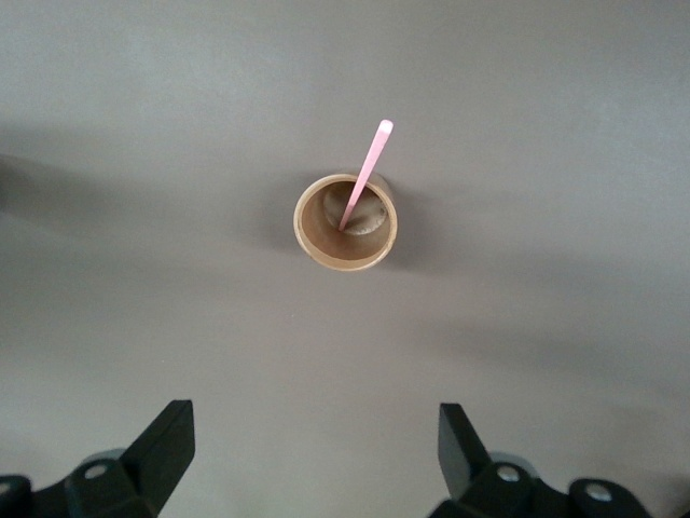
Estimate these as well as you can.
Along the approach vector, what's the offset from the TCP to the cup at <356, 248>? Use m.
0.246
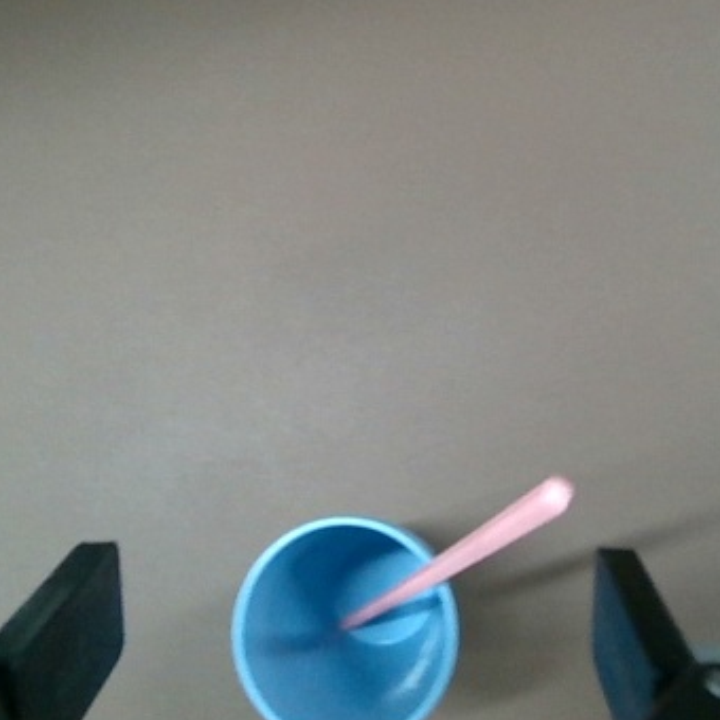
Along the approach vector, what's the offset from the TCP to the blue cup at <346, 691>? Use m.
0.153
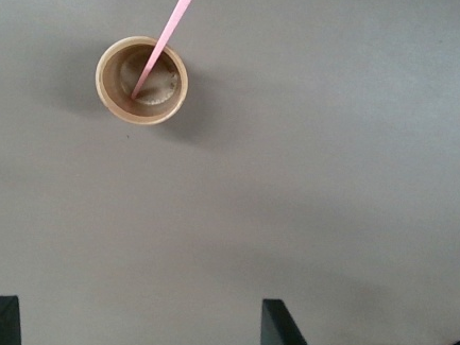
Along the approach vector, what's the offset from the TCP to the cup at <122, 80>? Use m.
0.334
